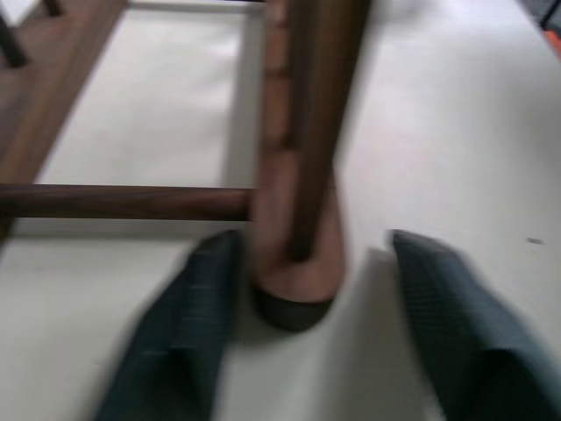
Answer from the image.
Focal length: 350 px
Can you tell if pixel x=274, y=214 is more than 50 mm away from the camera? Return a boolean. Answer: true
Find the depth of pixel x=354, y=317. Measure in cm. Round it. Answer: about 9 cm
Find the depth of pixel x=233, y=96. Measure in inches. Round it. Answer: about 6 in
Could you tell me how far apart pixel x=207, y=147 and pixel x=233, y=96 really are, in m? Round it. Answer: about 0.03 m
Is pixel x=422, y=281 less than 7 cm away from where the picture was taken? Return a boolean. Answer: false
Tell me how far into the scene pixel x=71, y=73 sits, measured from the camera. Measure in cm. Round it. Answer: about 14 cm
